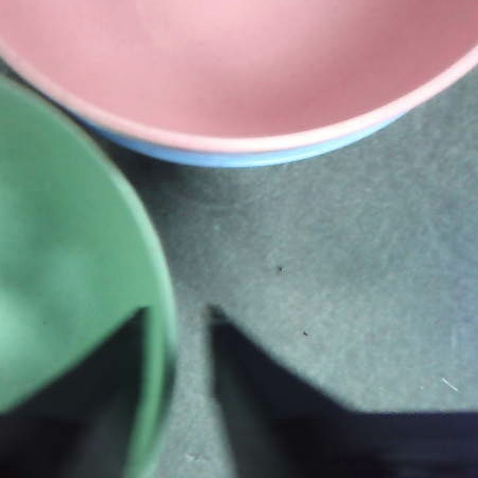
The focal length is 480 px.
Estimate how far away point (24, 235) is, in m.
0.194
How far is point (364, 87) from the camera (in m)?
0.146
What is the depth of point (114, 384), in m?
0.108
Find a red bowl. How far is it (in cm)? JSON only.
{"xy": [233, 46], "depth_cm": 18.6}
